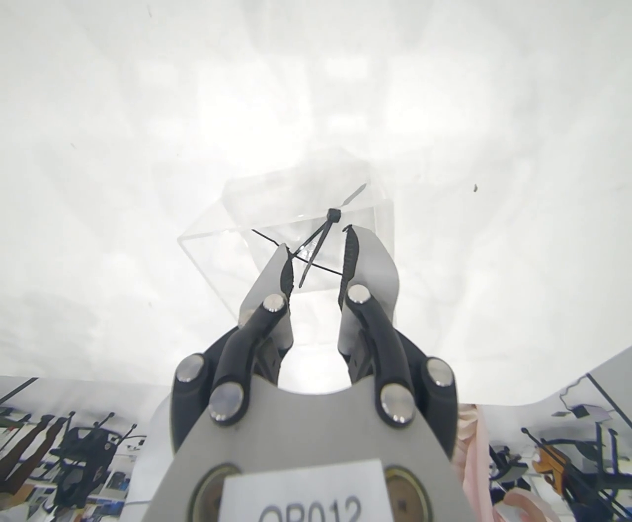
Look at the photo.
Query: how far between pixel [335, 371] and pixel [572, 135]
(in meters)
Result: 0.271 meters
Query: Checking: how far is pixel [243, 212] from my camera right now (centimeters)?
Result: 13.2 centimeters
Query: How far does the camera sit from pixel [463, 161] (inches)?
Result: 4.3 inches
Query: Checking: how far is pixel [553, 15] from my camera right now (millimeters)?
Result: 77 millimeters
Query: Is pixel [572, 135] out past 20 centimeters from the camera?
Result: no
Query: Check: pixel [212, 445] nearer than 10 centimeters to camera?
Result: yes
